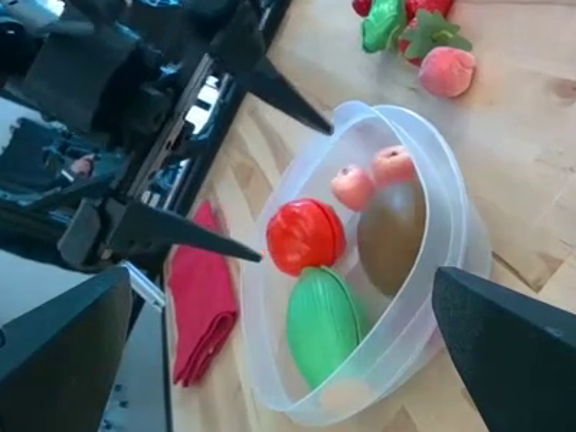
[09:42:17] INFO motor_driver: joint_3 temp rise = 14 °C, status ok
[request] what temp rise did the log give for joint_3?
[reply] the log gives a temp rise of 14 °c for joint_3.
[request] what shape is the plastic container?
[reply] it's oval, with a rounded rim.
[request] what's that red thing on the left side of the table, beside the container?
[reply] that's a red cloth.
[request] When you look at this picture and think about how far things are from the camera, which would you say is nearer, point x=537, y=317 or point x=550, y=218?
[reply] Point x=537, y=317
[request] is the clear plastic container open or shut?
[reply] it's open, with no lid on top.
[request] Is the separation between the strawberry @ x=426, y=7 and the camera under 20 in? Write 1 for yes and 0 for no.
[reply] 1
